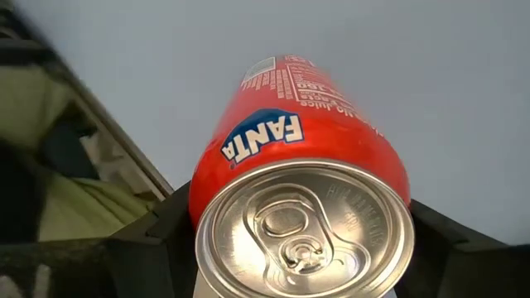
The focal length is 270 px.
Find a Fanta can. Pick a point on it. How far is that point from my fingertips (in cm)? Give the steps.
Where the fingertips would meet: at (292, 195), depth ~ 10.9 cm
Fanta can: at (302, 173), depth ~ 6.4 cm
Forward = object depth - fingertip depth = 6.4 - 10.9 = -4.5 cm
Right of the fingertips ~ -0.2 cm
Down from the fingertips ~ -1.3 cm
Distance = sqrt(forward**2 + right**2 + down**2) = sqrt((-4.5)**2 + (-0.2)**2 + (-1.3)**2) = 4.7 cm
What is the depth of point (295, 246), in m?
0.070
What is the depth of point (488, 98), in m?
0.203
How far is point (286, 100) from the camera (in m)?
0.078
